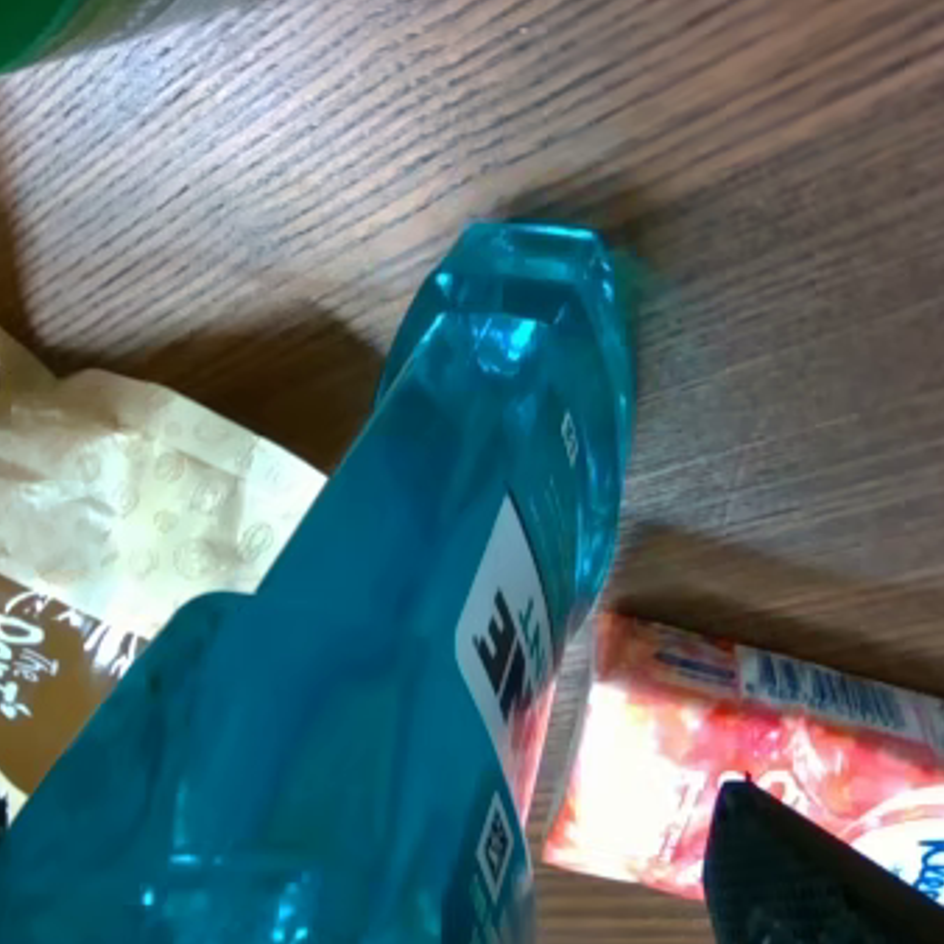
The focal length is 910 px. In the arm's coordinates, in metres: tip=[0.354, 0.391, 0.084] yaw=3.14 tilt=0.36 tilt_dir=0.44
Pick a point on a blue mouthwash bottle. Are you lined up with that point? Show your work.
Blue mouthwash bottle: at (266, 839)
Spot straight below the gripper: (526, 415)
Error right in the image ≈ 0.001 m
Error up in the image ≈ 0.026 m, ignoring height (the point only appears below the landing spot because of the viewpoint)
Image right, in the arm's axes = (cos(yaw), sin(yaw)) = (cos(3.14), sin(3.14)) = (-1.000, 0.002)
Image up, in the arm's axes = (-sin(yaw), cos(yaw)) = (-0.002, -1.000)
Move = error right * image right + error up * image up = 0.001 * (-1.000, 0.002) + 0.026 * (-0.002, -1.000) = (-0.001, -0.026) m
New position = tip + move = (0.354, 0.391) + (-0.001, -0.026) = (0.353, 0.365) m
Length of the move = sqrt((-0.001)^2 + (-0.026)^2) = 0.026 m
Lined up (within 0.02 m)? 0.026 >= 0.02, so no
